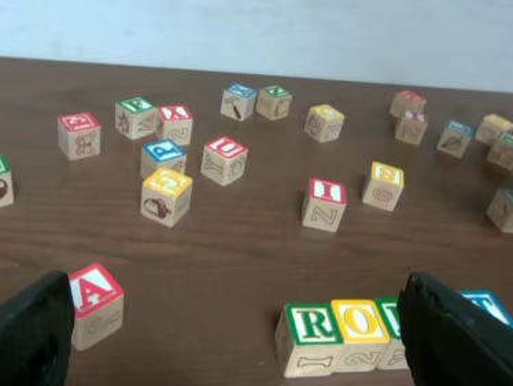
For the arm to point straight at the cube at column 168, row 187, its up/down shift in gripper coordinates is 11 cm down.
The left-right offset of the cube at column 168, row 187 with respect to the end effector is 5 cm to the left.
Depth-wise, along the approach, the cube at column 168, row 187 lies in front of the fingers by 22 cm.
